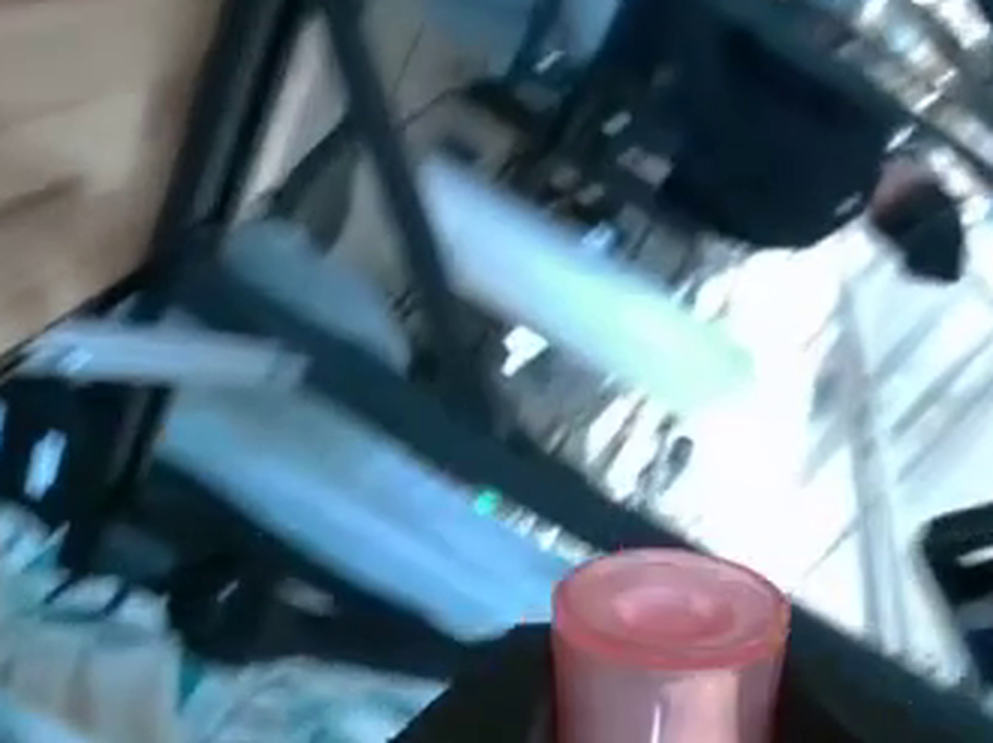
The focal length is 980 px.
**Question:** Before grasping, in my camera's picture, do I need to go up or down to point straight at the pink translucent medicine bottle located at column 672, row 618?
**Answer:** Up

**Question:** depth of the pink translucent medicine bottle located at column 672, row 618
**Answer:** Roughly 0.096m

